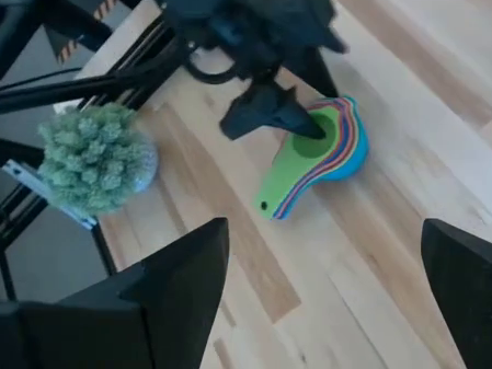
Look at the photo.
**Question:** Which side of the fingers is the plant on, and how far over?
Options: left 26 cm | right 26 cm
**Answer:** left 26 cm

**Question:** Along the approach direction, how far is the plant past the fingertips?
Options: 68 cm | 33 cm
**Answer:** 33 cm

